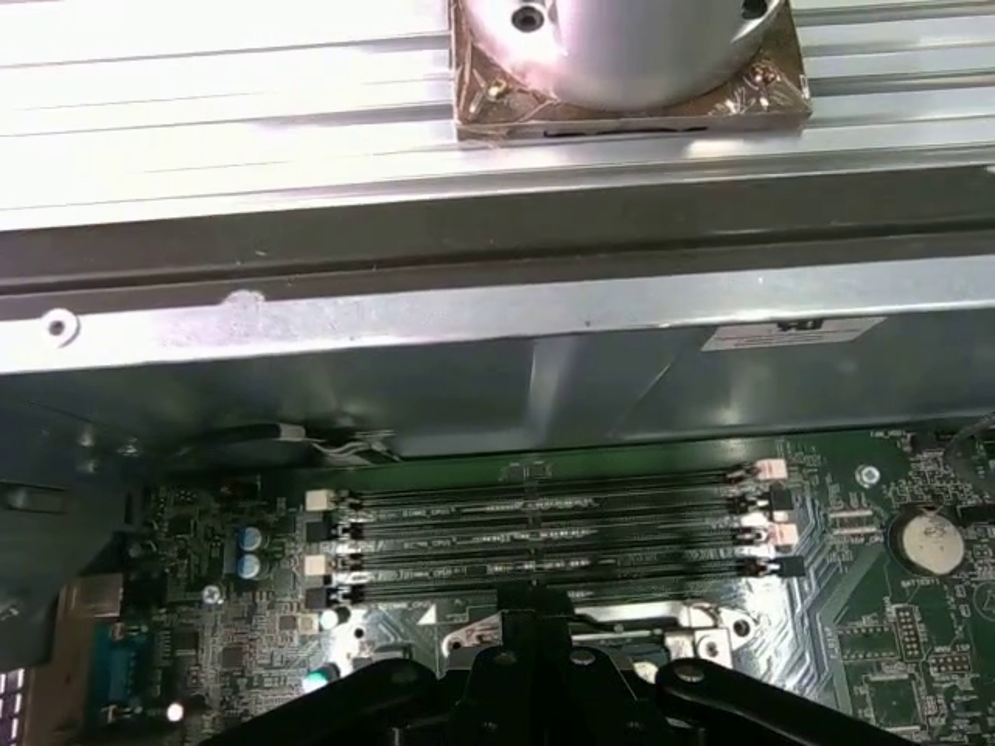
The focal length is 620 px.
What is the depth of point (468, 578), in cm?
21.0
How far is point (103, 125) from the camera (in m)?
0.275
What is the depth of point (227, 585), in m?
0.213
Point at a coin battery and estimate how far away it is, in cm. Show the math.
Pixel: (932, 541)
Edge pixels: (908, 566), (947, 518)
Size in the image = √((947 − 908)² + (566 − 518)²) = 62 px
True size ≈ 2.2 cm
Depth = focal length × true size ÷ size in the image = 620 × 2.2 ÷ 62 = 22.0 cm
